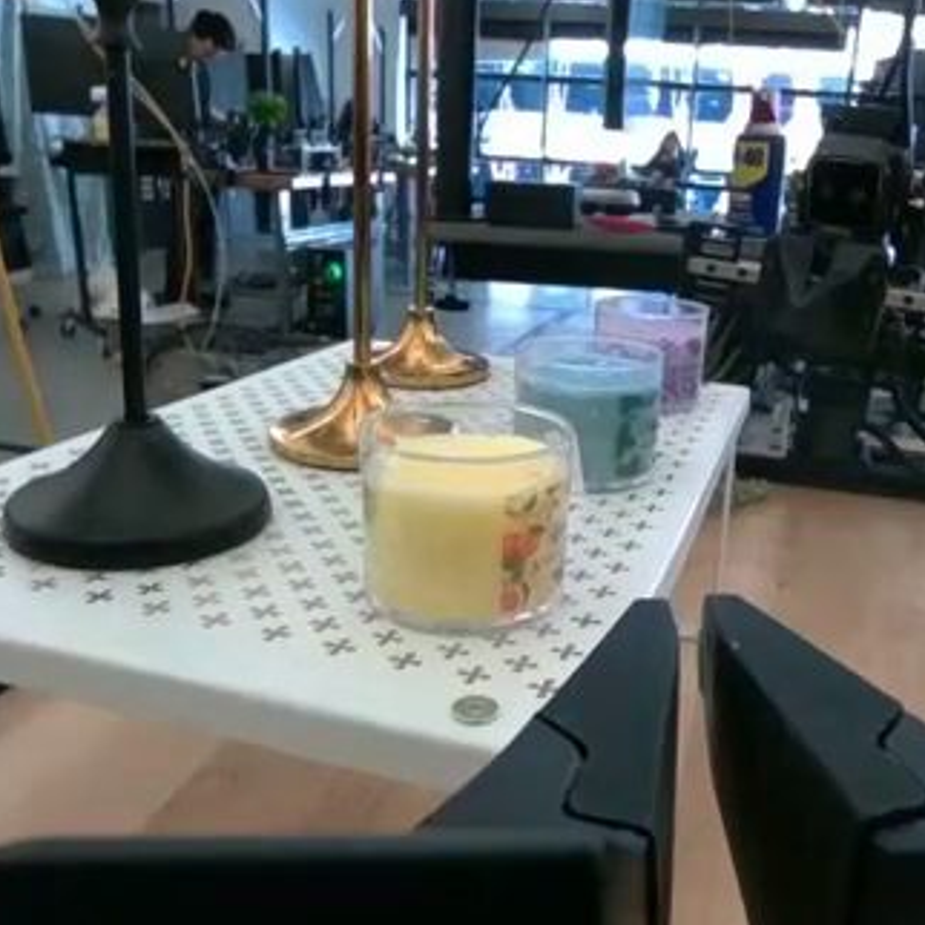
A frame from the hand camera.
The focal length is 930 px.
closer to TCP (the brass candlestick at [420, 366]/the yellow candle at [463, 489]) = the yellow candle
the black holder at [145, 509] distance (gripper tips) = 0.181 meters
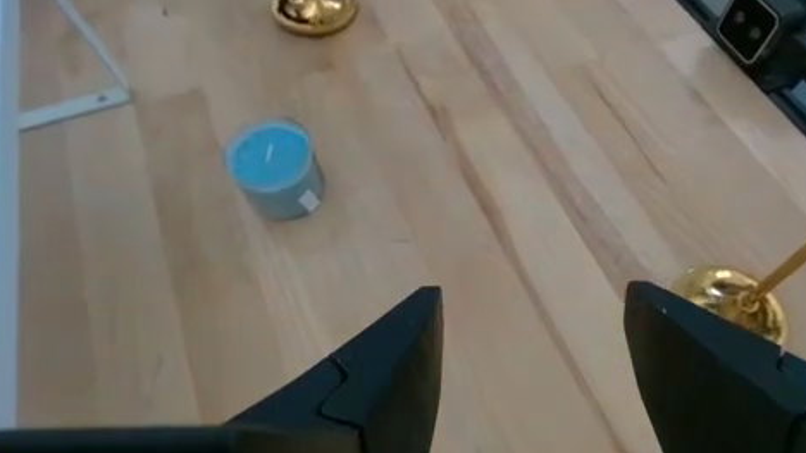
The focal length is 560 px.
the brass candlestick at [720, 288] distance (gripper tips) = 0.249 meters
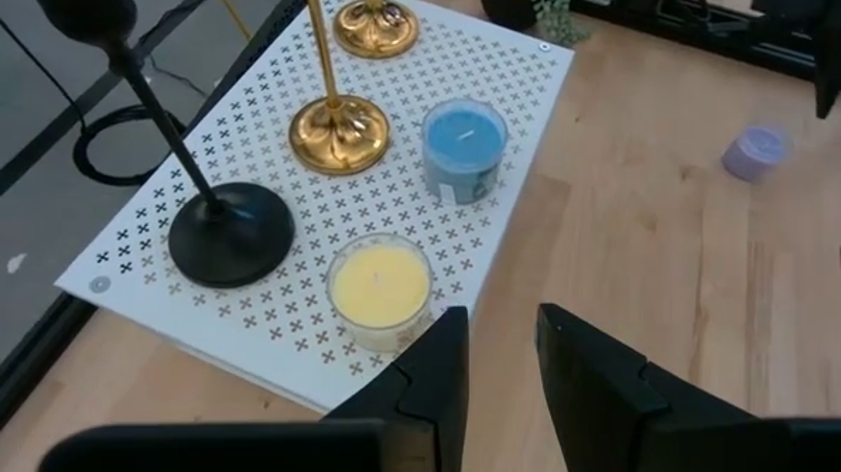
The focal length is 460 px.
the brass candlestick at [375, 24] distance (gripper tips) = 0.308 meters
